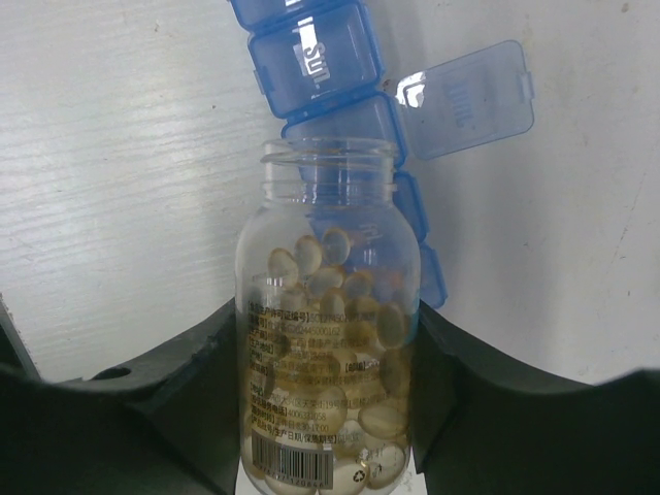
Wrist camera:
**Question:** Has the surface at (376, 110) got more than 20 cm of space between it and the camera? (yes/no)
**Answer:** No

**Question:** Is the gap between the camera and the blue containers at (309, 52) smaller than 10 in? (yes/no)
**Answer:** Yes

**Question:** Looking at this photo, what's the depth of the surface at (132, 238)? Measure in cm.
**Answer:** 17.1 cm

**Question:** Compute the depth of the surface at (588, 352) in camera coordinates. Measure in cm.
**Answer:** 19.0 cm

